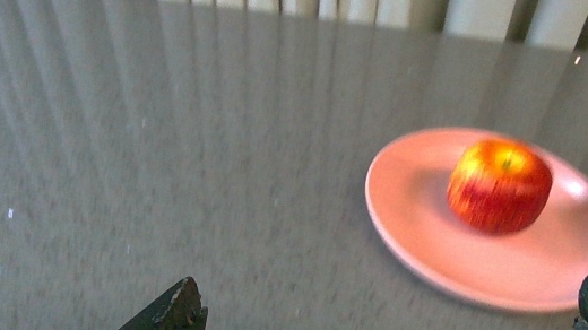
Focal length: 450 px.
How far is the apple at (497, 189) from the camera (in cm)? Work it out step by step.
True size: about 7.2 cm
Endpoints: (475, 229), (524, 144)
Size in the image = sqrt((524 - 475)^2 + (229 - 144)^2) = 98 px
Depth = focal length * true size / size in the image = 450 * 7.2 / 98 = 33.1 cm
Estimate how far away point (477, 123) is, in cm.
49.4
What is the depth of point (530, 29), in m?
0.704
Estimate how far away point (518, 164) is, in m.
0.314
